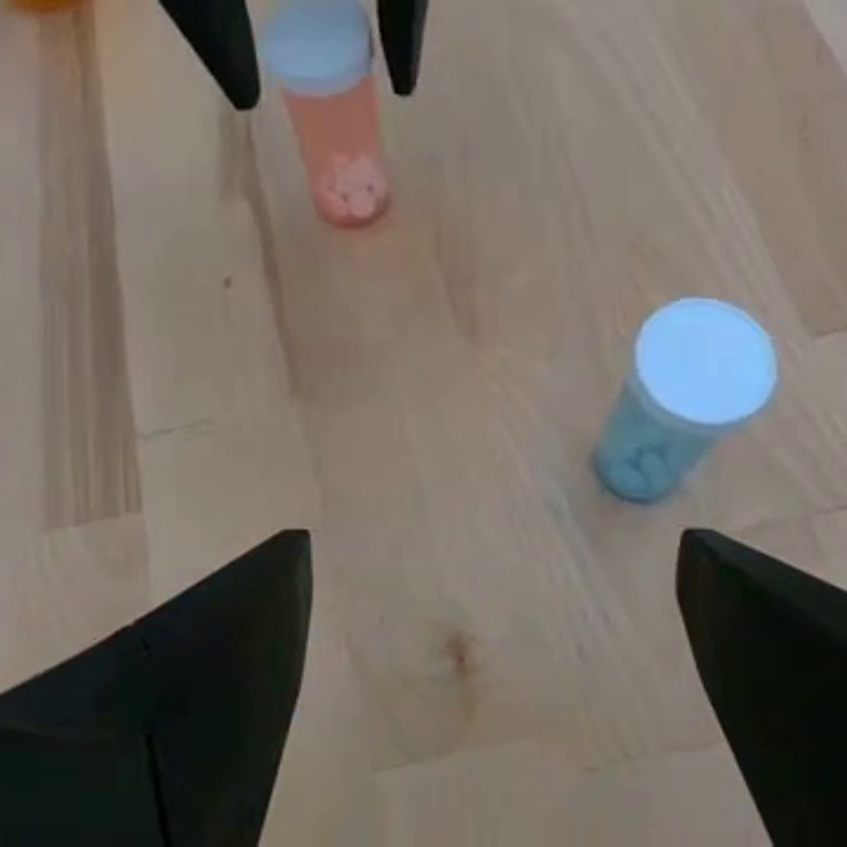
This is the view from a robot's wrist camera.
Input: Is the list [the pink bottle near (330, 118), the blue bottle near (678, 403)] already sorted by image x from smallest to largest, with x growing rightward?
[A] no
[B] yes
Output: B
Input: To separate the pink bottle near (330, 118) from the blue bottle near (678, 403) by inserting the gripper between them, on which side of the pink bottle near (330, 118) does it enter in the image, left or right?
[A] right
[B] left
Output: A
